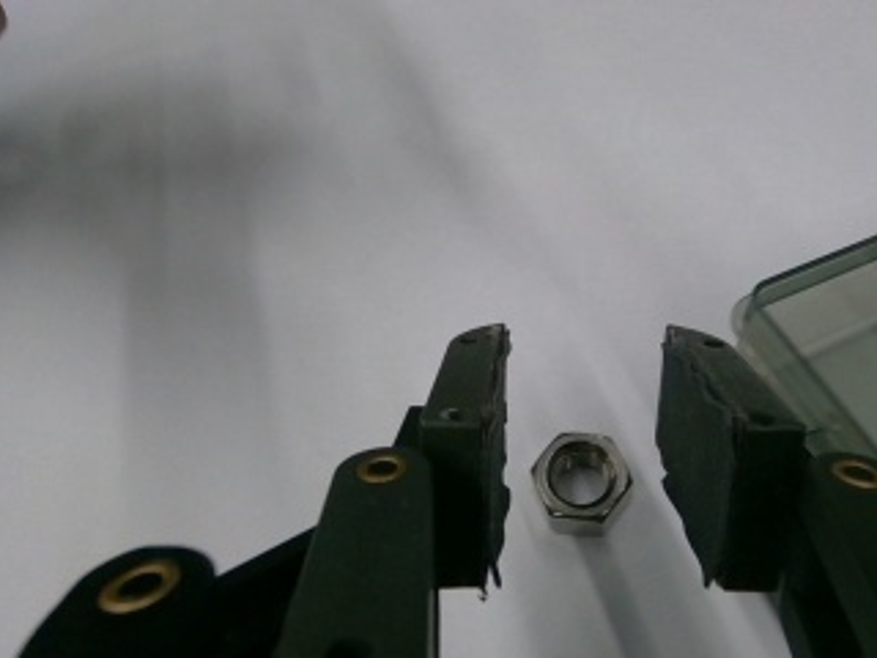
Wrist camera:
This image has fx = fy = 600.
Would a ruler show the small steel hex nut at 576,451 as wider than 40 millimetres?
No

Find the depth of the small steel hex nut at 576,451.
Looks like 13.9 centimetres.

